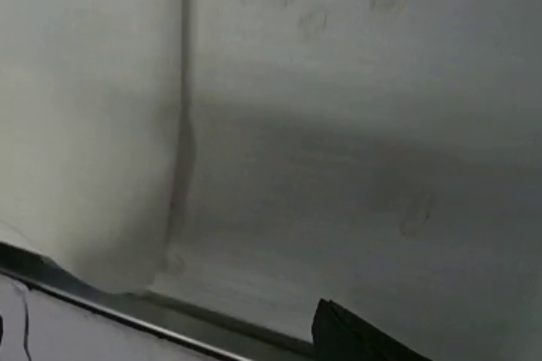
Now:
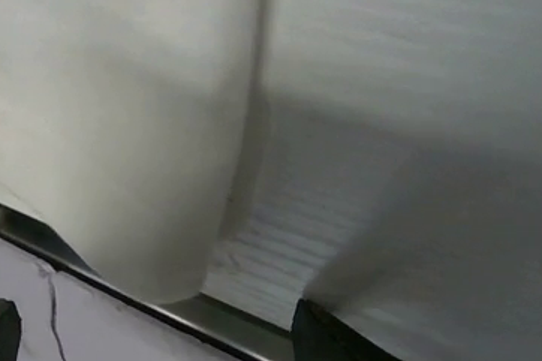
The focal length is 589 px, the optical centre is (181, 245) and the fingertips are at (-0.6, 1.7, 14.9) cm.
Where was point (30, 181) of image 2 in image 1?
[9, 204]
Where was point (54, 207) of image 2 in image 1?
[31, 224]
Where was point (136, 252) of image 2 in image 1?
[100, 251]
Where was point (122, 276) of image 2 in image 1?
[88, 278]
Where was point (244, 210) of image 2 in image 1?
[183, 214]
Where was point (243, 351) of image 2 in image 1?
[194, 342]
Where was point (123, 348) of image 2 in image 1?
[90, 357]
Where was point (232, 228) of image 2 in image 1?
[175, 230]
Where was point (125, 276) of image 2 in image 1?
[91, 278]
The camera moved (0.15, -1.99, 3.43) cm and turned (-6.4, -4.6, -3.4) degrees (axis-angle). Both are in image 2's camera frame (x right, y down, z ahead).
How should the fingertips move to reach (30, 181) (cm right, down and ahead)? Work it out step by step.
Match in image 1: (9, 204)
Lens distortion: small
Corrected for the turn = (9, 204) rotated by (6.4, 4.6, 3.4) degrees = (62, 130)
Shift in y = 130 - 181 = -51 px
Pixels from centre = 130 - 245 = -115 px
Depth = (focal length · move down - pixels from centre · move ahead) / shift = (589 · (-1.99) - (-115) · 3.43) / (-51) = (-1172.11 - (-394.45)) / (-51) = -777.66 / (-51) = 15.2 cm
Right of the camera = (x - centre x) · depth / focal length = (30 - 181) · 15.2 / 589 = -3.9 cm
Down from the camera = (y - centre y) · depth / focal length = (181 - 245) · 15.2 / 589 = -1.7 cm
From the fingertips = (right, down, depth) - fingertips = (-3.9, -1.7, 15.2) - (-0.6, 1.7, 14.9) = (-3.3, -3.4, 0.3) cm
Between the fingers? no
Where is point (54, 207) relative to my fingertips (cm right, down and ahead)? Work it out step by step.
Match in image 1: (31, 224)
Lens distortion: small
Corrected for the turn = (31, 224) rotated by (6.4, 4.6, 3.4) degrees = (83, 151)
Shift in y = 151 - 207 = -56 px
Pixels from centre = 151 - 245 = -94 px
Depth = (focal length · move down - pixels from centre · move ahead) / shift = (589 · (-1.99) - (-94) · 3.43) / (-56) = (-1172.11 - (-322.42)) / (-56) = -849.69 / (-56) = 15.2 cm
Right of the camera = (x - centre x) · depth / focal length = (54 - 181) · 15.2 / 589 = -3.3 cm
Down from the camera = (y - centre y) · depth / focal length = (207 - 245) · 15.2 / 589 = -1.0 cm
From the fingertips = (right, down, depth) - fingertips = (-3.3, -1.0, 15.2) - (-0.6, 1.7, 14.9) = (-2.7, -2.7, 0.3) cm
Between the fingers? no
